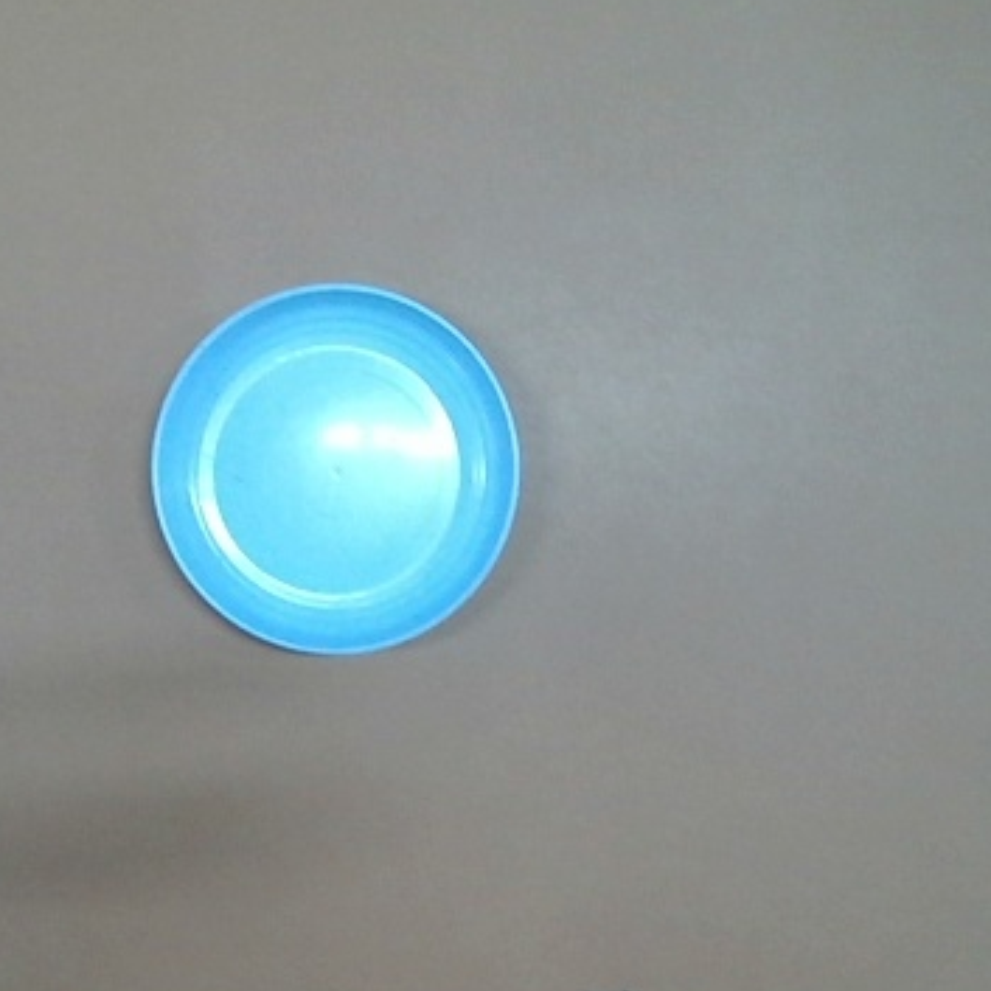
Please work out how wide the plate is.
19.7 cm

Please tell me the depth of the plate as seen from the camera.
59.9 cm

